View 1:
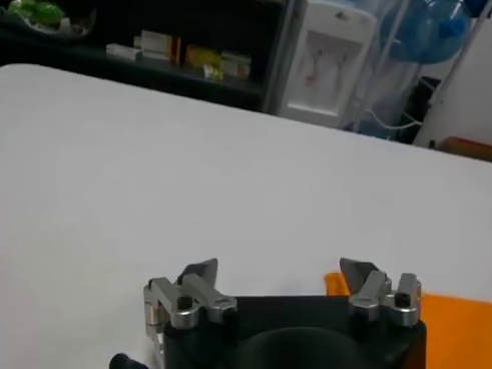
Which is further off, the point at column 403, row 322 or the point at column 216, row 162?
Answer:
The point at column 216, row 162.
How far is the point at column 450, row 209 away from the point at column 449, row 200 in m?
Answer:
Approximately 0.019 m.
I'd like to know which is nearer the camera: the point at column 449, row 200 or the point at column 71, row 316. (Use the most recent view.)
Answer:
The point at column 71, row 316.
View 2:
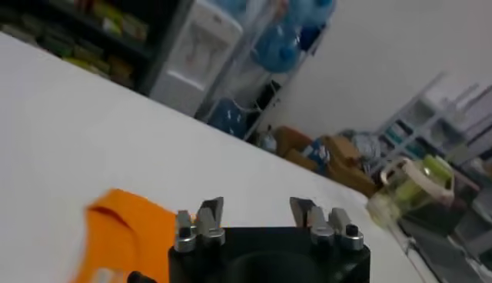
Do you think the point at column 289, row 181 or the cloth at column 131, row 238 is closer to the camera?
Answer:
The cloth at column 131, row 238.
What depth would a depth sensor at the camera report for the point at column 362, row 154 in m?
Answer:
Approximately 2.333 m.
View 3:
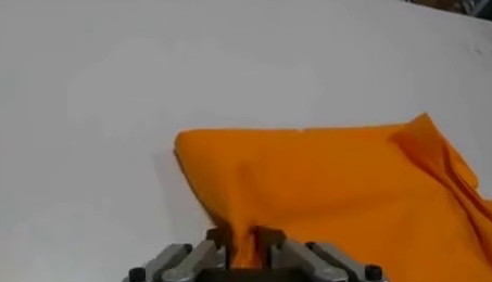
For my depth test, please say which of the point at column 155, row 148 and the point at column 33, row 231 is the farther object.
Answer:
The point at column 155, row 148.
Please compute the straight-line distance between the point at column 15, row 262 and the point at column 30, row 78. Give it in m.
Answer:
Approximately 0.141 m.
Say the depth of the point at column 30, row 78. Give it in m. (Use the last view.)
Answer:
Approximately 0.254 m.
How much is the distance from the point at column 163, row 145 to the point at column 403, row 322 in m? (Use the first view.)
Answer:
Approximately 0.268 m.
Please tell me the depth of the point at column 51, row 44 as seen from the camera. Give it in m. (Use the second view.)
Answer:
Approximately 1.450 m.
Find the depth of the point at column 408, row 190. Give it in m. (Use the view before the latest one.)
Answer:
Approximately 0.655 m.
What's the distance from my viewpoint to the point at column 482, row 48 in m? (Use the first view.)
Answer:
Approximately 1.655 m.
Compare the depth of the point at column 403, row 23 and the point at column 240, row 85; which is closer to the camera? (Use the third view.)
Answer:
The point at column 240, row 85.
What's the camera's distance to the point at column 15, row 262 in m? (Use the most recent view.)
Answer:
Approximately 0.172 m.
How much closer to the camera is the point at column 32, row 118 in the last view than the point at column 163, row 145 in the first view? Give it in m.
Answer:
0.108 m.
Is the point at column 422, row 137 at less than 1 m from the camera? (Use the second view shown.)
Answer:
No.
